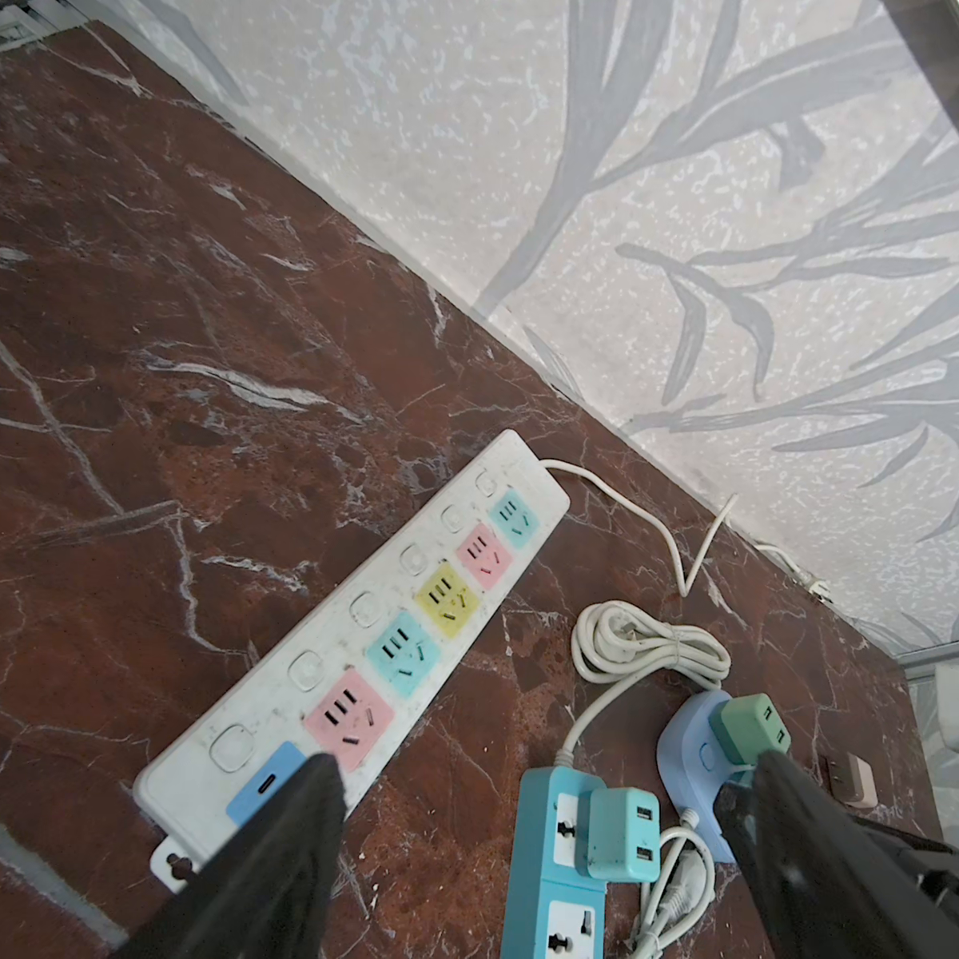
To pass between the white power strip and the green plug without going around either, which side of the green plug should the fingers skim past, right or left?
Left
To centre the green plug in the frame, would a left or right pan of the camera help?
Right
If the white power strip were put where the green plug is and the green plug where the white power strip is, would the green plug be moving away from the camera?
No
By the rule that equal-sized things look smaller with distance, which of two equal-sized objects at these positions would seem smallest, the white power strip or the green plug?
The green plug
Camera's-eye view: which sideways move, left or right, would risk hitting the white power strip?
Left
